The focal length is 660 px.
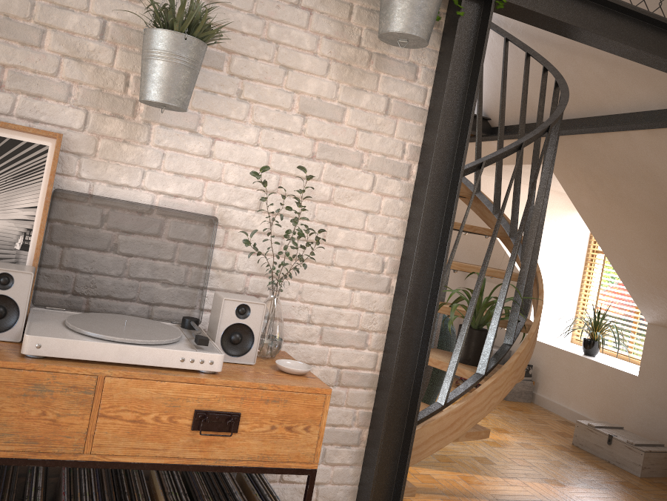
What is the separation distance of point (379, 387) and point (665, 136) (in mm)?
2710

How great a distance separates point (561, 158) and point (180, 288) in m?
3.72

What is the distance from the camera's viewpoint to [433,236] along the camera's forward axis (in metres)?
2.45

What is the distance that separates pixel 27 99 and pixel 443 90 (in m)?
1.39

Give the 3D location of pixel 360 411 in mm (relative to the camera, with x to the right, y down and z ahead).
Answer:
(97, 591, 2455)

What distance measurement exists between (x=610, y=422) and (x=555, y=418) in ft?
1.74

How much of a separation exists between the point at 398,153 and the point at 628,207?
3.05 m

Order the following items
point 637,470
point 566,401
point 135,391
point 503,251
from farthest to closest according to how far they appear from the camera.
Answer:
point 503,251, point 566,401, point 637,470, point 135,391

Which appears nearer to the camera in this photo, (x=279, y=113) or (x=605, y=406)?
(x=279, y=113)

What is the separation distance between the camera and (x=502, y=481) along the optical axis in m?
4.32

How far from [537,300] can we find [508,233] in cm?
62

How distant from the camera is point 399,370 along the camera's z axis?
96.6 inches

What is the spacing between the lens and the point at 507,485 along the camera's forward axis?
14.0 feet

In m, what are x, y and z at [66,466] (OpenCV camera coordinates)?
(-0.66, 0.53, 1.63)

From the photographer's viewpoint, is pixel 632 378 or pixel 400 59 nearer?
pixel 400 59

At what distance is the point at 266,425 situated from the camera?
182 centimetres

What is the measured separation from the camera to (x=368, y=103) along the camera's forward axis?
2331mm

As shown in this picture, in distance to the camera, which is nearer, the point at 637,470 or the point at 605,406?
the point at 637,470

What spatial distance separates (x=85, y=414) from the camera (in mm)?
1635

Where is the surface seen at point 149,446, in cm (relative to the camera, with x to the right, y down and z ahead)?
(-47, 50, 171)

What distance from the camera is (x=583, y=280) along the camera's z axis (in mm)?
7293

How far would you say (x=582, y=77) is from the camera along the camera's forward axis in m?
4.18

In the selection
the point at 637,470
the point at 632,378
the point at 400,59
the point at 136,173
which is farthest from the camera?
the point at 632,378
